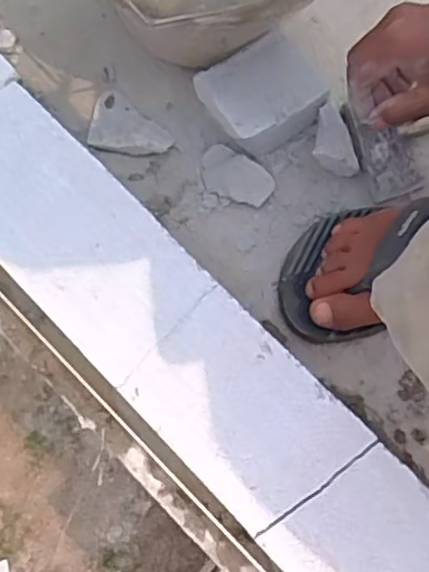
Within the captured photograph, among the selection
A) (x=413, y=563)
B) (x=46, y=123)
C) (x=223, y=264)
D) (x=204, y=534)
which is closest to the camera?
(x=413, y=563)

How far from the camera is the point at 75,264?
0.413 meters

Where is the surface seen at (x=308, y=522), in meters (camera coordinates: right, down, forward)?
(0.056, 0.140, 0.380)

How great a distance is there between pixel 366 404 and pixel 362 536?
0.168 metres

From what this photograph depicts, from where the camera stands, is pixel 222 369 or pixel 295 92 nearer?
pixel 222 369

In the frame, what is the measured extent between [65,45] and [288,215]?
0.862 feet

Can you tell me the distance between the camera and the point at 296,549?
0.377 m

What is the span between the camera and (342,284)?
522 millimetres

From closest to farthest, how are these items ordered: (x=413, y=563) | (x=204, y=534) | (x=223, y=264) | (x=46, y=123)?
(x=413, y=563) < (x=46, y=123) < (x=204, y=534) < (x=223, y=264)

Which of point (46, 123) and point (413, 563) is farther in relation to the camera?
point (46, 123)

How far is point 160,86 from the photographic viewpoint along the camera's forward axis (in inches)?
23.24

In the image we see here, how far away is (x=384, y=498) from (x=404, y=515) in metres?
0.015

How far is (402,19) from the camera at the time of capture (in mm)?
426

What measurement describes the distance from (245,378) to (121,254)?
0.370 feet

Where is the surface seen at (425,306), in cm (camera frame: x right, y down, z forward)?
(10.2, 1.0, 30.4)

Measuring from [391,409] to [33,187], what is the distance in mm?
335

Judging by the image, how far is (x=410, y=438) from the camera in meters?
0.529

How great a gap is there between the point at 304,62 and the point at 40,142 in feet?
0.824

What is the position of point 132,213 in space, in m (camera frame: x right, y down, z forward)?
(-0.053, -0.048, 0.425)

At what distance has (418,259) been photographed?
0.317 m

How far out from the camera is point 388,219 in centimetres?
53.4

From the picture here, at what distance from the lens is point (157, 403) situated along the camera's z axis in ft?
1.297

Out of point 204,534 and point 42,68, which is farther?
point 42,68
